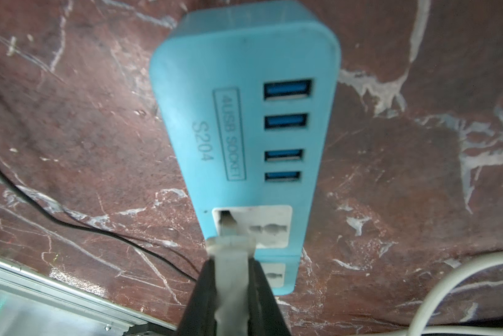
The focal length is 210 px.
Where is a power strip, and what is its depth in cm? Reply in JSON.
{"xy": [245, 66], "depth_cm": 5.3}
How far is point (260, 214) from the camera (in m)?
0.09
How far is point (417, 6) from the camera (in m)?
0.07
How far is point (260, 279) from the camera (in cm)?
7.3
